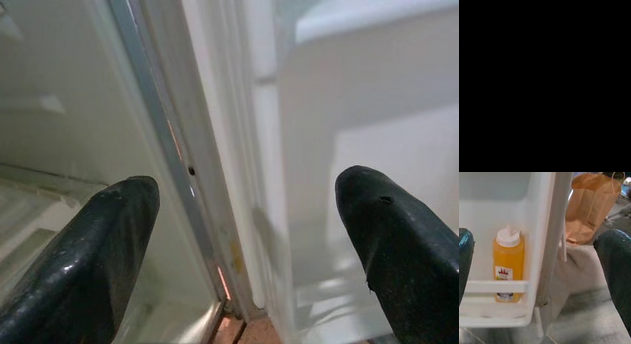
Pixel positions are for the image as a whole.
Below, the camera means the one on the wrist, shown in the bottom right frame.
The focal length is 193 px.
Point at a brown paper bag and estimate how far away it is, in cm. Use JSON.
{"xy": [593, 209], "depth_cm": 95.4}
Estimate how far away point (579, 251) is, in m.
0.988
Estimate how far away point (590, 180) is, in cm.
103.0
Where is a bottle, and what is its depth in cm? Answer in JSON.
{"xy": [508, 262], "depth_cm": 33.3}
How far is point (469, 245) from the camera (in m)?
0.091
